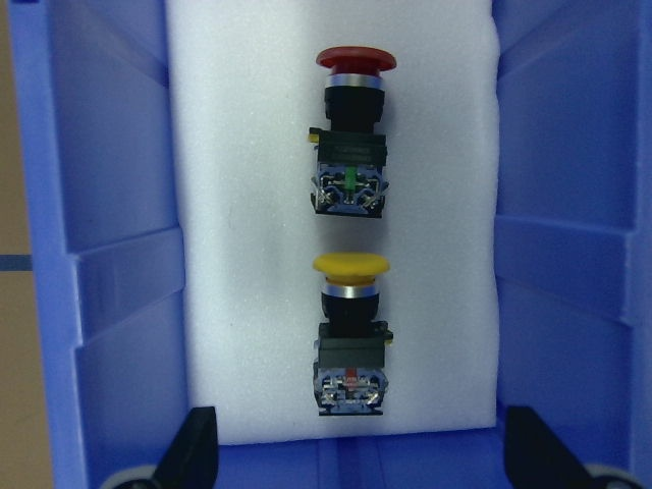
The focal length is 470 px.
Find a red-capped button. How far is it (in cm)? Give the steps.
Location: (361, 60)
Opposite edges: (317, 58), (395, 62)
Span in the image = √((395 − 317)² + (62 − 58)²) = 78 px
Real span ≈ 3.6 cm
Distance from the camera = focal length × real span ÷ span in the image = 470 × 3.6 ÷ 78 = 21.7 cm
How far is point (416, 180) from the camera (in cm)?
25.2
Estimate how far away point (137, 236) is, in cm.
20.0
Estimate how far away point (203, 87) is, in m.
0.245
